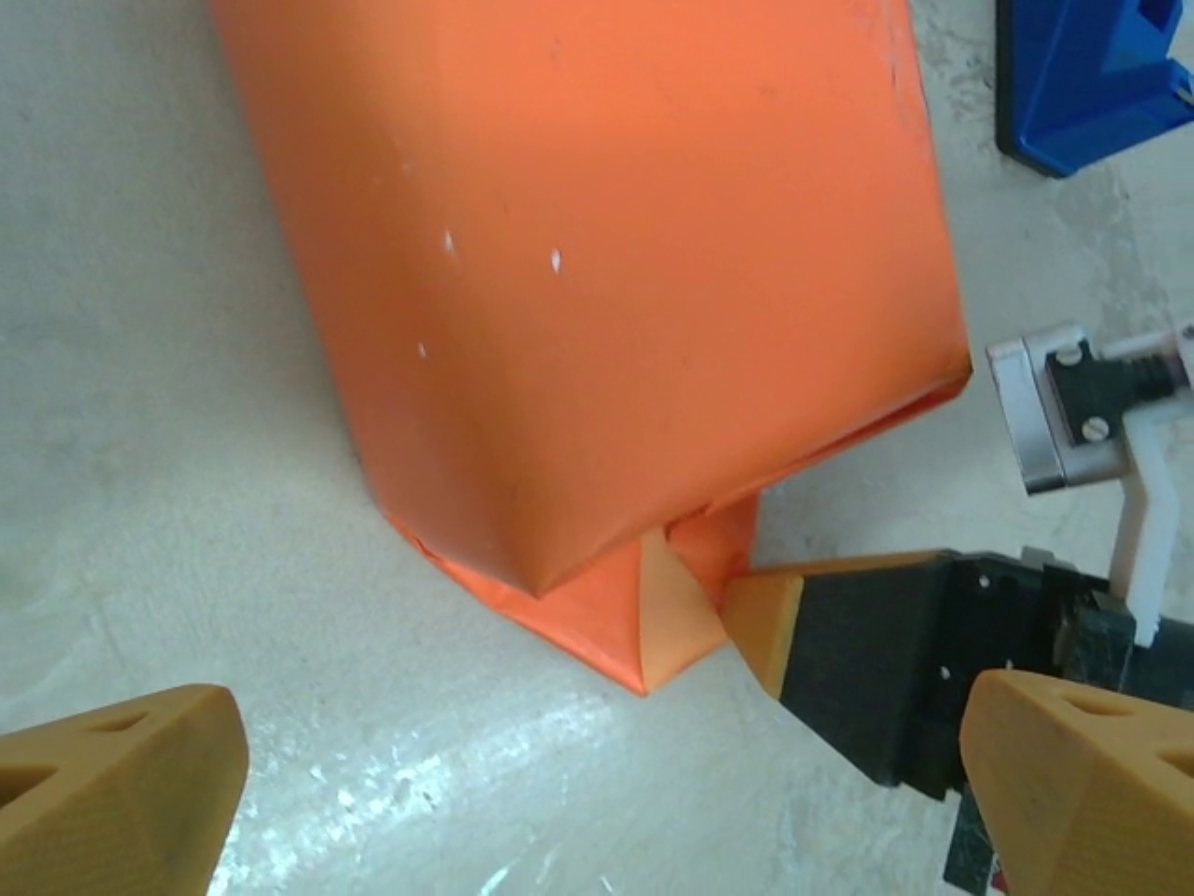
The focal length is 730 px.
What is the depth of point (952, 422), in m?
0.322
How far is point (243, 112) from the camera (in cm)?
16.2
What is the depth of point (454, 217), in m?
0.113
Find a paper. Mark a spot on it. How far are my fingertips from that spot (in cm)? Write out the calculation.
Where the fingertips would meet: pixel (595, 708), depth ≈ 9.4 cm
Paper: pixel (597, 280), depth ≈ 12.5 cm
Forward = object depth - fingertip depth = 12.5 - 9.4 = 3.1 cm
Right of the fingertips ≈ 0.1 cm
Down from the fingertips ≈ -6.2 cm
Total distance = √(forward² + right² + down²) = √(3.1² + 0.1² + (-6.2)²) = 6.9 cm
